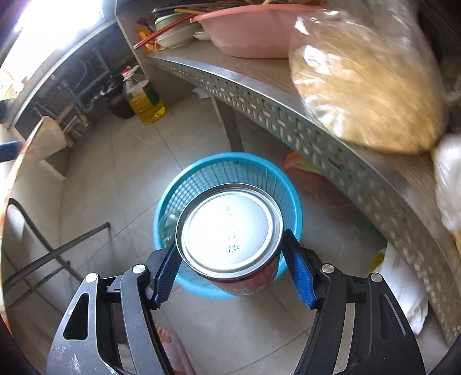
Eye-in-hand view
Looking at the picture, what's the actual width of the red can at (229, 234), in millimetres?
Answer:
66 millimetres.
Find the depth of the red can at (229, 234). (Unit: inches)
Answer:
4.0 inches.
